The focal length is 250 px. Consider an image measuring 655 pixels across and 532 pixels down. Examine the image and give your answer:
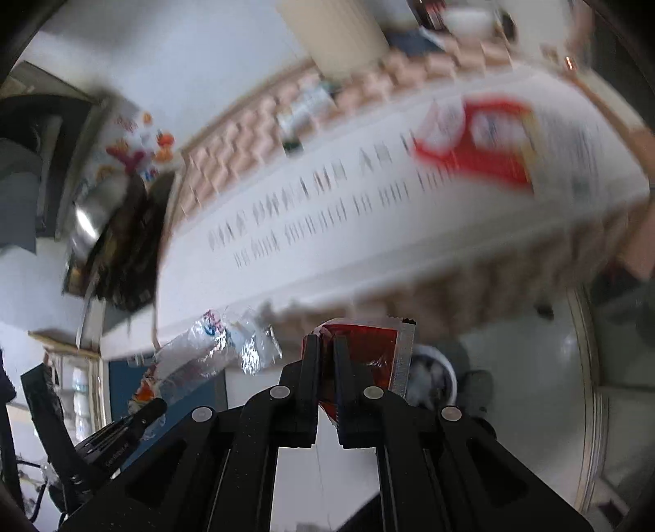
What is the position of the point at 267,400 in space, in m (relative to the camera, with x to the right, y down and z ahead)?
(-0.018, 0.037, 0.070)

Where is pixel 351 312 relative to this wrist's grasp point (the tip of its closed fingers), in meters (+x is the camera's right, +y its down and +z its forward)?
(0.022, -0.006, 0.097)

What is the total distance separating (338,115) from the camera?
1.020ft

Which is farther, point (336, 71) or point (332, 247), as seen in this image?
point (336, 71)

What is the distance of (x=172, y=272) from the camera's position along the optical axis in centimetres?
42.0

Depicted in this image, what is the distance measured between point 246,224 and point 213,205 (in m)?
0.130

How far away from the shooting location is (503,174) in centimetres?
17.2

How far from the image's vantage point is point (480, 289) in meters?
0.203

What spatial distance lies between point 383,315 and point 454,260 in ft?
0.271

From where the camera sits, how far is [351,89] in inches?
12.62

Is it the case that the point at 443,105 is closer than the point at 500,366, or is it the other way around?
the point at 443,105

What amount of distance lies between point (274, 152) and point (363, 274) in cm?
26.6

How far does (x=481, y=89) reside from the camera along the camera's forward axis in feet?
0.661

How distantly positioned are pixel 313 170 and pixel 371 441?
0.964 feet

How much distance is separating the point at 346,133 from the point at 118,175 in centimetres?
57.9

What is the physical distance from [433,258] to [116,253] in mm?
659

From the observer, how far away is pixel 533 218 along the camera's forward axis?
151 mm

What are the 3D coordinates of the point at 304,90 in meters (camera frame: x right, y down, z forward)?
(-0.042, -0.365, 0.395)

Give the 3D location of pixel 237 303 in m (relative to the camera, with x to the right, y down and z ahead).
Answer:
(-0.106, 0.031, 0.292)

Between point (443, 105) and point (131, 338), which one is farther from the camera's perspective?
point (131, 338)

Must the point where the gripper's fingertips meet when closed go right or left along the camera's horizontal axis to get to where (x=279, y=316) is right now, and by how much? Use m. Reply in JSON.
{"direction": "left", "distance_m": 0.049}

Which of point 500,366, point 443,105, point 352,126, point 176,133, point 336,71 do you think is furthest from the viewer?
point 500,366

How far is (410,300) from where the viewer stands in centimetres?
21.1

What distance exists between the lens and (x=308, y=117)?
34.7cm

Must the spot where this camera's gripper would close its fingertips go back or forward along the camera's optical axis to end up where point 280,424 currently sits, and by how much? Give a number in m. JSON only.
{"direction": "back", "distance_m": 0.064}

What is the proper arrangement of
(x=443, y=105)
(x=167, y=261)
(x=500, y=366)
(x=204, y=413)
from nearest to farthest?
(x=204, y=413) → (x=443, y=105) → (x=167, y=261) → (x=500, y=366)

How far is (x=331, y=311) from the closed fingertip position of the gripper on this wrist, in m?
0.103
